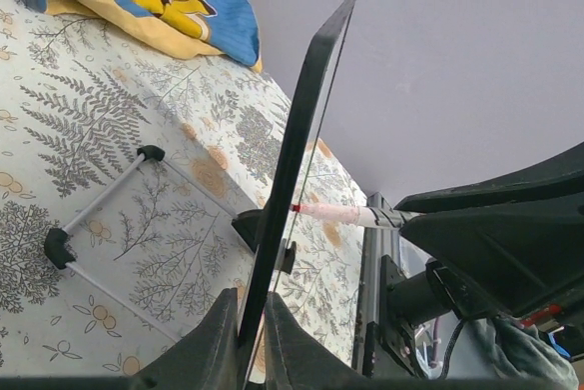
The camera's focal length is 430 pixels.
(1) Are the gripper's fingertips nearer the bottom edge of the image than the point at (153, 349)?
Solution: no
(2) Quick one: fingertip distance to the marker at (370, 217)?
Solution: 3.4 inches
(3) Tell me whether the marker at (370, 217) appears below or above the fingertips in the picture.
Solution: above
